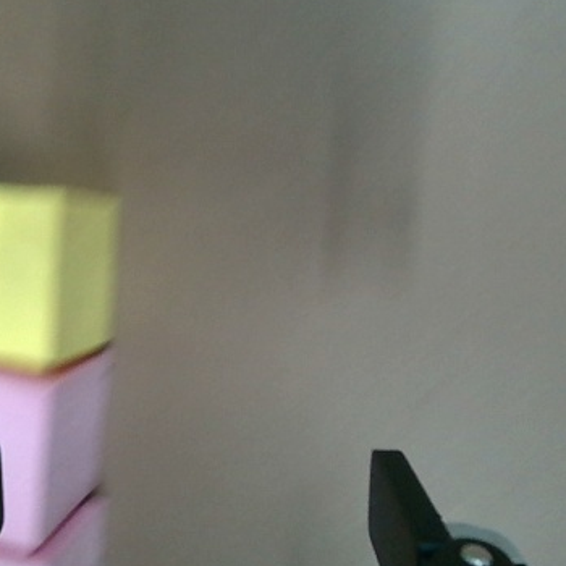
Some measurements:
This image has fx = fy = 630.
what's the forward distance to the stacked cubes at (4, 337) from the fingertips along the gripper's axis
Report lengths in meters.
0.066
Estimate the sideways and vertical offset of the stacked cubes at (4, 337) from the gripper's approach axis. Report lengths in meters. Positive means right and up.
[-0.071, 0.023]
